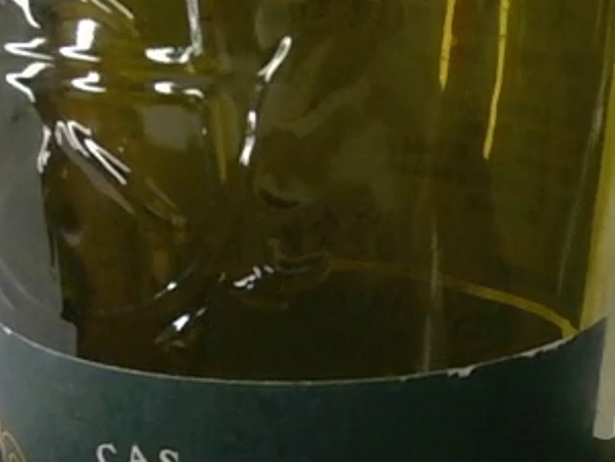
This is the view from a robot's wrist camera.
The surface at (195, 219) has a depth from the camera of 6.9 centimeters.
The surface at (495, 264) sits 7.3 centimeters from the camera.
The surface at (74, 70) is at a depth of 7.1 centimeters.
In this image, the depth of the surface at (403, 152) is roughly 6.9 centimeters.
